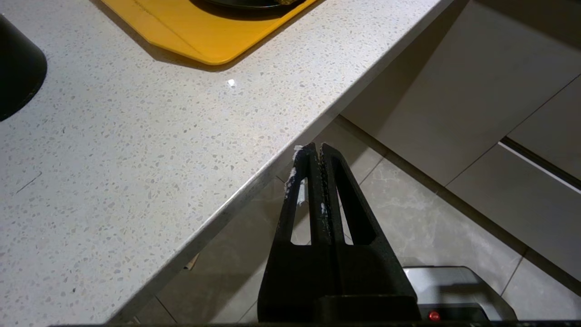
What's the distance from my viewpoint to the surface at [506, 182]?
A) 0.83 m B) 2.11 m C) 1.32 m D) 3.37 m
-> A
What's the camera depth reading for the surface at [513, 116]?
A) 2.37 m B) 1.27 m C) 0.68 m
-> C
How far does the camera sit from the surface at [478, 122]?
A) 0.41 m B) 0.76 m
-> B
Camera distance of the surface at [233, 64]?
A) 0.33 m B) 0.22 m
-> A
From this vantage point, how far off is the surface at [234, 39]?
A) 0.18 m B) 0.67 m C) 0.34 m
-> C
